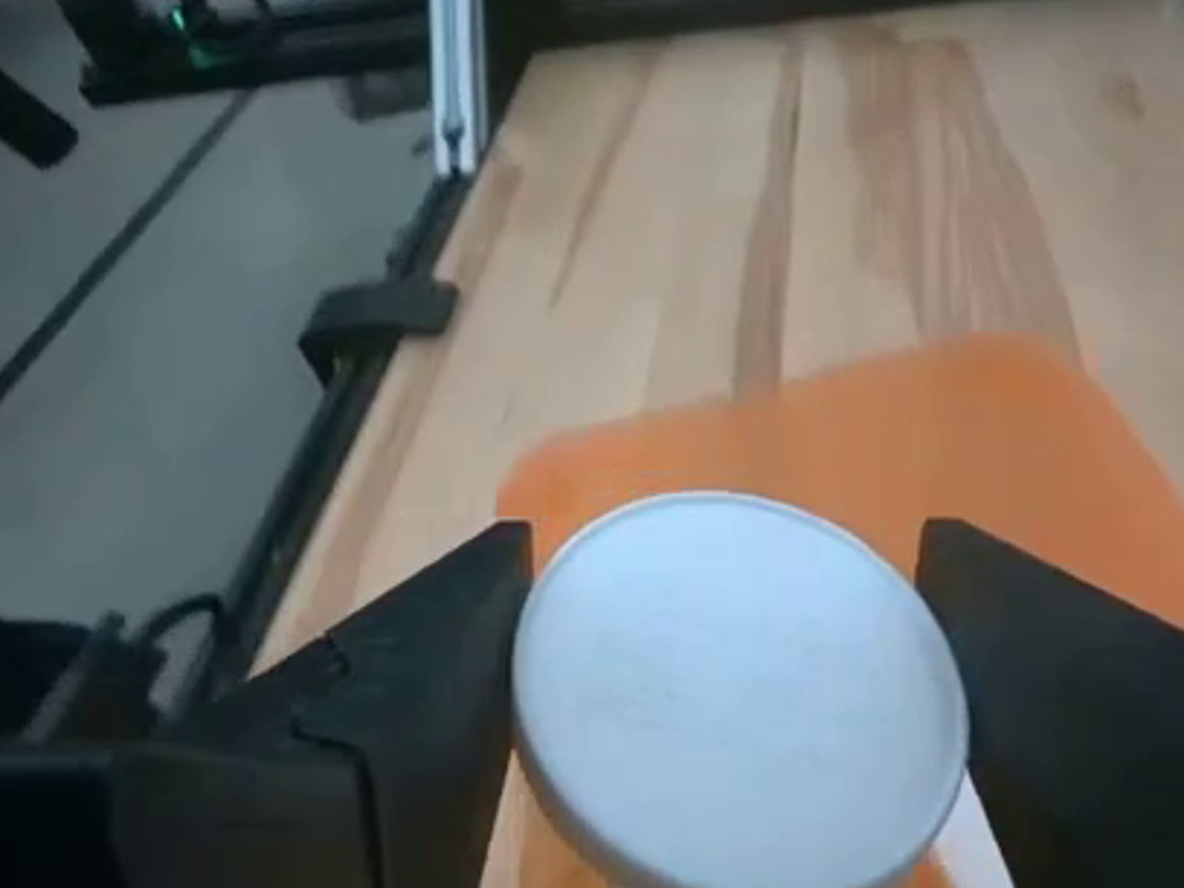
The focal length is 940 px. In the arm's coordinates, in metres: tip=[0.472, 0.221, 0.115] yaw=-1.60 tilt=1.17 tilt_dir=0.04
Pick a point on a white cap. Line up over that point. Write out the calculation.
White cap: pixel (741, 628)
Going straight down, the gripper lands at: (729, 551)
Gap right in the picture ≈ 0.001 m
Gap up in the picture ≈ -0.016 m
Picture right, in the arm's axes = (cos(yaw), sin(yaw)) = (cos(-1.60), sin(-1.60)) = (-0.029, -1.000)
Picture up, in the arm's axes = (-sin(yaw), cos(yaw)) = (1.000, -0.029)
Move = gap right × picture right + gap up × picture up = 0.001 × (-0.029, -1.000) + (-0.016) × (1.000, -0.029) = (-0.016, -0.001) m
Target = tip + move = (0.472, 0.221) + (-0.016, -0.001) = (0.456, 0.220) m
Length of the move = √((-0.016)² + (-0.001)²) = 0.016 m
Lined up before moving (within 0.02 m)? 0.016 < 0.02, so yes
